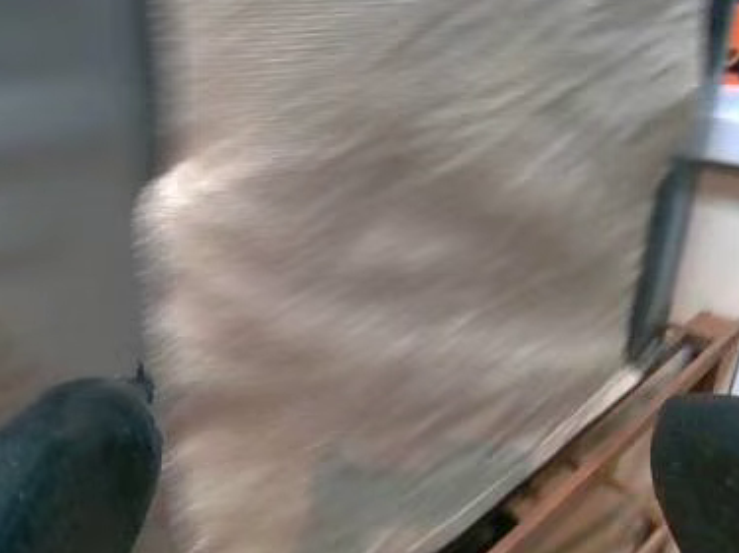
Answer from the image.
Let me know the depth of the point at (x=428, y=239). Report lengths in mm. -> 304mm
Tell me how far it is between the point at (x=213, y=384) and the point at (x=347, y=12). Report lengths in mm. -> 116mm
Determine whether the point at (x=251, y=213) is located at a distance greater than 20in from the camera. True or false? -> false
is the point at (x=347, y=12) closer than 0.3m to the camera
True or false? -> true
